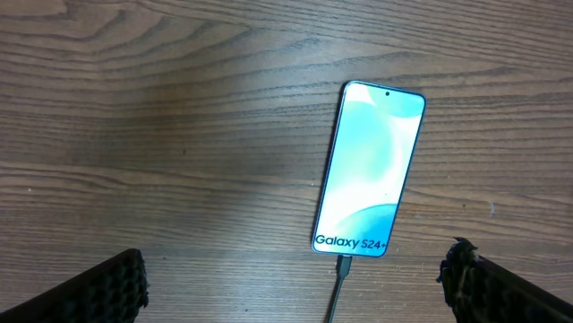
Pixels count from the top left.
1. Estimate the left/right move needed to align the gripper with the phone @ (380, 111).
Maybe 8.0cm to the right.
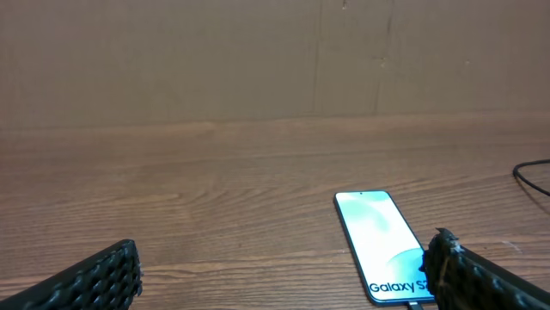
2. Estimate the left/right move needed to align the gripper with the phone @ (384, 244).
Maybe 11.9cm to the right.
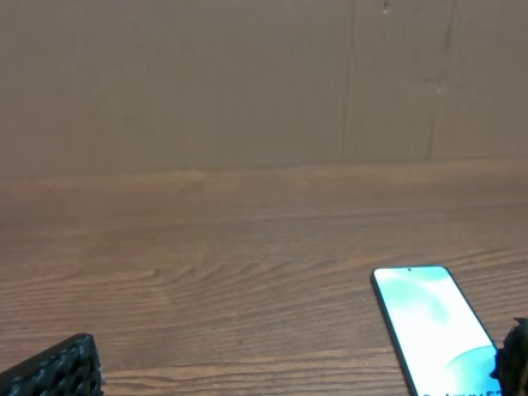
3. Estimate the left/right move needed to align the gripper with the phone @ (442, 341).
Maybe 11.9cm to the right.
